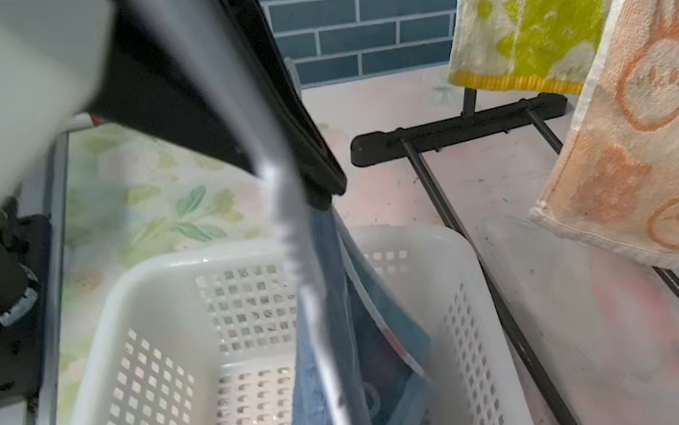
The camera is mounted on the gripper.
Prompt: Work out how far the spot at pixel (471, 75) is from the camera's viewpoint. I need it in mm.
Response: Looking through the camera, the spot at pixel (471, 75) is about 412 millimetres away.

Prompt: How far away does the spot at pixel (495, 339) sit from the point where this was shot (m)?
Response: The spot at pixel (495, 339) lies at roughly 0.320 metres from the camera.

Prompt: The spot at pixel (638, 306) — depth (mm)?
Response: The range from the camera to the spot at pixel (638, 306) is 438 millimetres.

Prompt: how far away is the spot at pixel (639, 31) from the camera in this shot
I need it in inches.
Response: The distance from the camera to the spot at pixel (639, 31) is 8.5 inches.

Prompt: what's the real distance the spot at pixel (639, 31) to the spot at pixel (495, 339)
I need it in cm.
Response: Measured in 3D, the distance from the spot at pixel (639, 31) to the spot at pixel (495, 339) is 19.9 centimetres.

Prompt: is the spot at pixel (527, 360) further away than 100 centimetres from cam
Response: No

